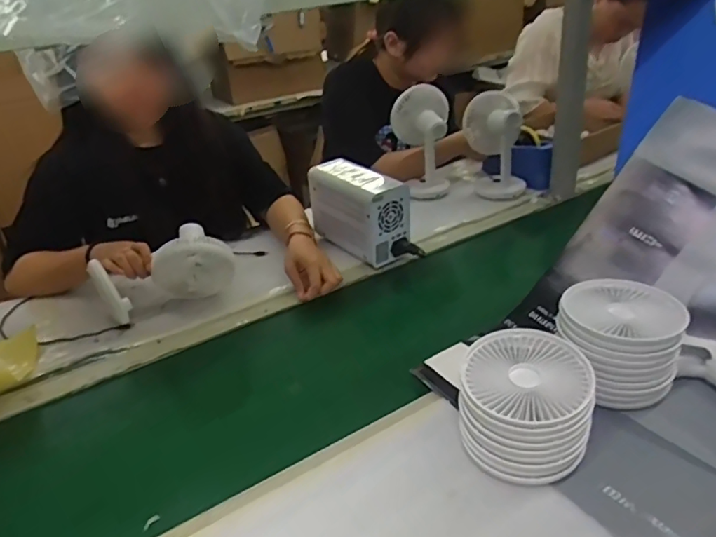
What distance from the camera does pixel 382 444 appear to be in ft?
2.048

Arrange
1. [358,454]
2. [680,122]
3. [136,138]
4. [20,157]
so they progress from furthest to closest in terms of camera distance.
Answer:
[20,157]
[136,138]
[680,122]
[358,454]

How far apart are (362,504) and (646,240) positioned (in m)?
0.536

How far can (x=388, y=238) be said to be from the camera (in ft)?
3.217

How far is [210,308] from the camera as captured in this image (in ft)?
3.006

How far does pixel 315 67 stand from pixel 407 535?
2611 mm

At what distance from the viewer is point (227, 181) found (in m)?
1.147

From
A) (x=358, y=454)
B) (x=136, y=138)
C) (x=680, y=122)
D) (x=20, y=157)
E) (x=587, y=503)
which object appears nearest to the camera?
(x=587, y=503)

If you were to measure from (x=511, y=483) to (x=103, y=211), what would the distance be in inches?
36.74

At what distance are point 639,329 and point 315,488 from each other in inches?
16.03

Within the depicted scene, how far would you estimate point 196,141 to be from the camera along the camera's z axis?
1.102 metres

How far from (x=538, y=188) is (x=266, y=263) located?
2.148 ft

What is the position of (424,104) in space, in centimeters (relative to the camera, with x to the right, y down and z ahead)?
(14.9, -36.7, 120.8)

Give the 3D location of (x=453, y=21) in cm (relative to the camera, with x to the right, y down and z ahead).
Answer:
(25.3, -65.6, 143.8)

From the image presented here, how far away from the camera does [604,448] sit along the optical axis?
1.936ft

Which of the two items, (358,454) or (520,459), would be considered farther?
(358,454)

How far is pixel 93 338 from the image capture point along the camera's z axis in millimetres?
881

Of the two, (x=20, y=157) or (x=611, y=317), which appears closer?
(x=611, y=317)

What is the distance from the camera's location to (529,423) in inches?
20.51

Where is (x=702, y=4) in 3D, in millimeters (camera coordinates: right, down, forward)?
(509, -390, 801)

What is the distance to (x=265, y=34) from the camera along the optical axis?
7.965ft

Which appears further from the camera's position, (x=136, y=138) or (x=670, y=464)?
(x=136, y=138)

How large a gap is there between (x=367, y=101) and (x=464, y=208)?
393 mm
